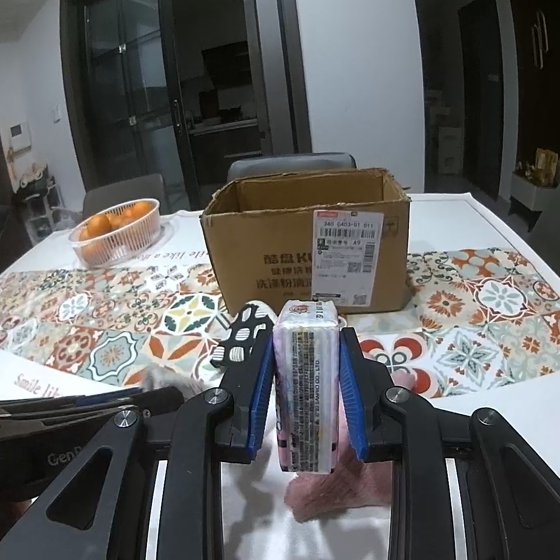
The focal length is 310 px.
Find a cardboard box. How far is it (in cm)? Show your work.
Pixel: (268, 247)
Endpoints: (207, 245), (407, 239)
Size in the image = √((407 - 207)² + (245 - 239)²) = 200 px
Real size ≈ 22.6 cm
Depth = focal length · real size / size in the image = 310 · 22.6 / 200 = 35.0 cm
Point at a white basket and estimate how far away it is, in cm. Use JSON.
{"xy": [107, 249], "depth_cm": 56.4}
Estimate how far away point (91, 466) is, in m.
0.05
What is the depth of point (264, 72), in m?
1.47
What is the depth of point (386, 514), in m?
0.17
